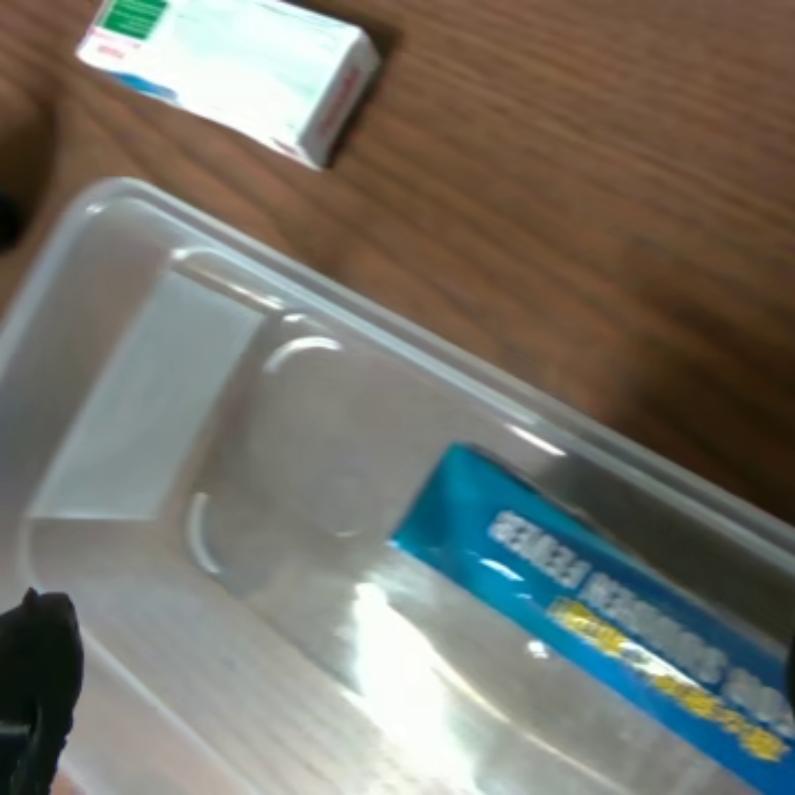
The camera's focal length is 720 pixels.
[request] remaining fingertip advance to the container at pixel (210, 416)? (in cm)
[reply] It's 18.5 centimeters.
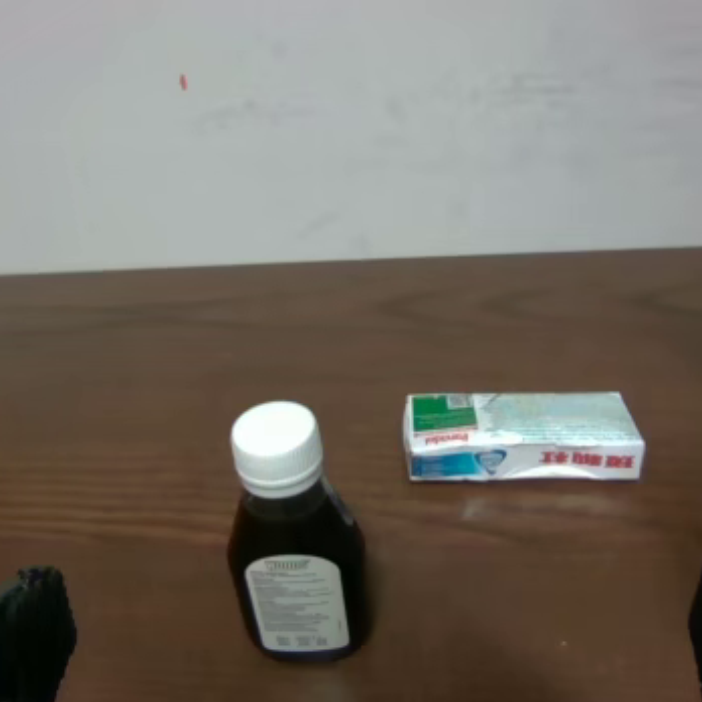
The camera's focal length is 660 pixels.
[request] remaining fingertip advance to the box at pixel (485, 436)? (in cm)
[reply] It's 21.3 centimeters.
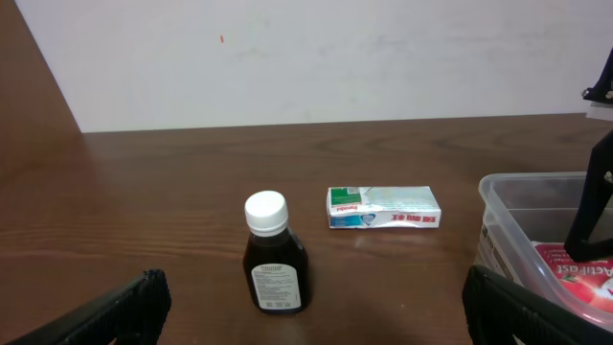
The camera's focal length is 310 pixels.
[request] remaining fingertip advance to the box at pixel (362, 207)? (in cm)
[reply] It's 21.4 centimeters.
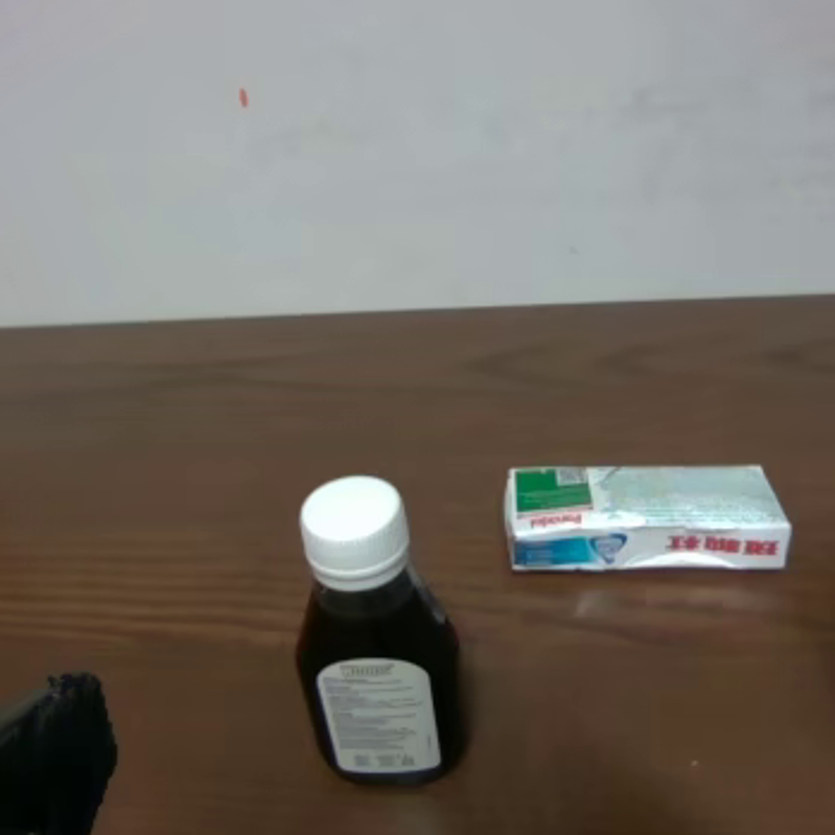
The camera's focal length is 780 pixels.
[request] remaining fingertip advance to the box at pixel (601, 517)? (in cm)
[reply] It's 21.4 centimeters.
